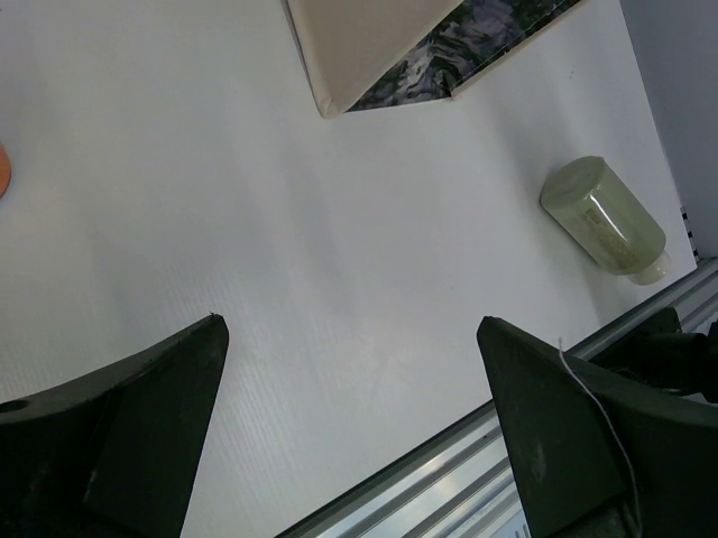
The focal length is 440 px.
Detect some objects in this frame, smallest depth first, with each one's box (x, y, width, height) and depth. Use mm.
orange round object: [0, 146, 11, 51], 229 mm
beige fabric box: [287, 0, 296, 118], 301 mm
green plastic bottle: [541, 157, 130, 128], 413 mm

